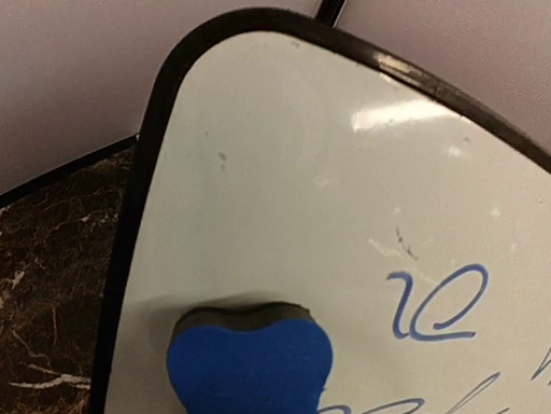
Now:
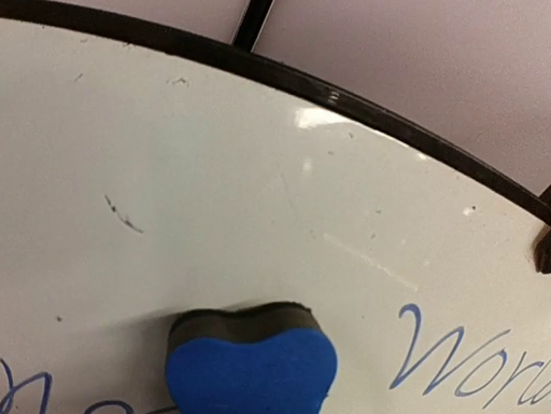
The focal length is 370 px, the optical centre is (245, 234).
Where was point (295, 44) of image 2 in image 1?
hidden
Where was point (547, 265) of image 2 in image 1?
moved
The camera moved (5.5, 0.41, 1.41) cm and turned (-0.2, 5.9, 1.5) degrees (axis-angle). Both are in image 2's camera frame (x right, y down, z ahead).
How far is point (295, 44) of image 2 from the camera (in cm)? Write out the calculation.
In image 1: hidden, so can't triangulate
Depth by eye: about 62.3 cm
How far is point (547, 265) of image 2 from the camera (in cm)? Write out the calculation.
In image 1: it moved, so can't triangulate
Depth by eye: about 9.6 cm
